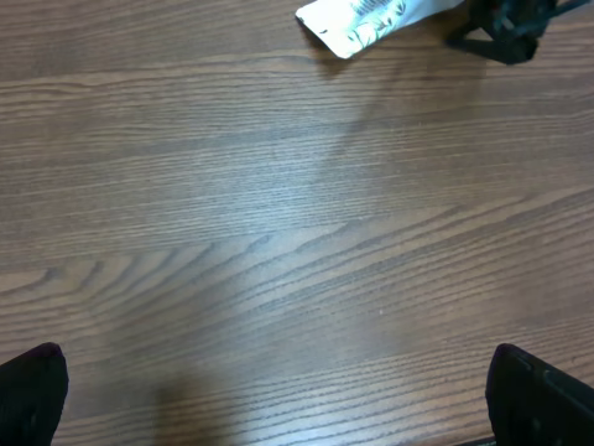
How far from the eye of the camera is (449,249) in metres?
0.375

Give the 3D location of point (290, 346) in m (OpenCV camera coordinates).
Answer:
(-0.006, 0.105, 0.342)

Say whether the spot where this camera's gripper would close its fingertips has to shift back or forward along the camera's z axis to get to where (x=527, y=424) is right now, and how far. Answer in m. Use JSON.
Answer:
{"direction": "back", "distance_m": 0.017}

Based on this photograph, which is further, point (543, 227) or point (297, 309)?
point (543, 227)

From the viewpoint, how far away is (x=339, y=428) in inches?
13.54

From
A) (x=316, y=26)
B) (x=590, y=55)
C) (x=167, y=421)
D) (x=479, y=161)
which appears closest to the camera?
(x=167, y=421)

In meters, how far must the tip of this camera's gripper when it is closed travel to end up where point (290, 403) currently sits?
0.270

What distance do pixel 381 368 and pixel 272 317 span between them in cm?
10.6

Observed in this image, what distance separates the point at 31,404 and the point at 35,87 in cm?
33.4

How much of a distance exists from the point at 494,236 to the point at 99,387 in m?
0.369

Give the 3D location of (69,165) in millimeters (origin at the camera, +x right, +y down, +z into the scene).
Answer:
(-191, -48, 324)

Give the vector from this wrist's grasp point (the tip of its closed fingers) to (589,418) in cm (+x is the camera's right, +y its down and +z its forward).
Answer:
(5.2, -0.4, -3.2)

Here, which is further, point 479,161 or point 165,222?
point 479,161

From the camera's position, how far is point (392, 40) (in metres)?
0.385

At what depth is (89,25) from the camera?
337 mm

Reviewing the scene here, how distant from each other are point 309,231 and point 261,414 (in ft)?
0.523

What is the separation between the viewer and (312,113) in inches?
14.35

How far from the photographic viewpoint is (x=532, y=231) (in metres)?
0.391

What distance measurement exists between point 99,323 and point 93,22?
10.19 inches

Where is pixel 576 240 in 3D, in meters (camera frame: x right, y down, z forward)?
(0.265, 0.017, 0.397)

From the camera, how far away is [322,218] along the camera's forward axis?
357mm

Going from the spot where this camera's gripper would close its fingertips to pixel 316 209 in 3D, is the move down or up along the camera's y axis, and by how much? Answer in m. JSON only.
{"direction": "up", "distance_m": 0.045}

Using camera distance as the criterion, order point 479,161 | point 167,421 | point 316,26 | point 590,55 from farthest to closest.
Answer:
point 590,55, point 479,161, point 316,26, point 167,421

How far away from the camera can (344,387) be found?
34.7 cm

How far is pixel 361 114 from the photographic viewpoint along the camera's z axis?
0.372 m

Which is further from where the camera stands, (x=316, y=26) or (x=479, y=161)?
(x=479, y=161)

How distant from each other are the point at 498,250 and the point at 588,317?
4.26 inches
